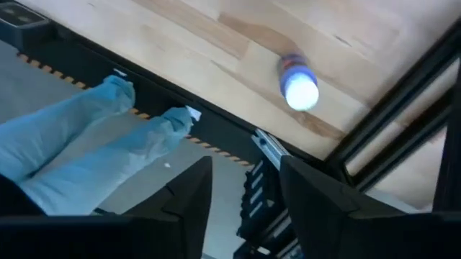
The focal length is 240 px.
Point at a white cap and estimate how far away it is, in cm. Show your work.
Location: (301, 92)
Endpoints: (287, 80), (313, 105)
Span in the image = sqrt((313 - 287)**2 + (105 - 80)**2) = 36 px
True span ~ 3.0 cm
Depth = focal length * true span / span in the image = 240 * 3.0 / 36 = 20.0 cm
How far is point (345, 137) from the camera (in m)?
0.310
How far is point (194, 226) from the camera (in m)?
0.067
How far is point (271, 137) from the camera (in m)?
0.322
